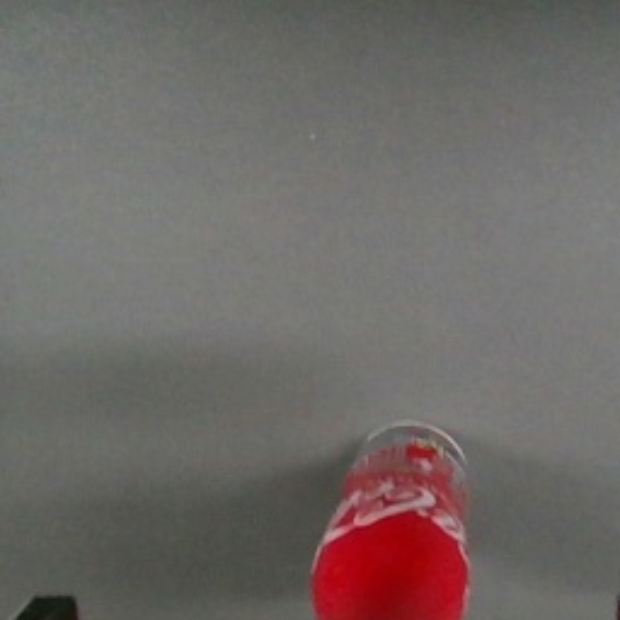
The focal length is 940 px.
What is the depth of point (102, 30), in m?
0.390
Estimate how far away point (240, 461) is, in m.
0.413
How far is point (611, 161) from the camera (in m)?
0.389
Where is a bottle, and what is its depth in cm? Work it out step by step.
Pixel: (393, 570)
Opposite edges: (313, 595), (466, 595)
Span in pixels = 466 - 313 = 153 px
True span ≈ 4.6 cm
Distance from the camera = focal length · true span / span in pixels = 940 · 4.6 / 153 = 28.3 cm
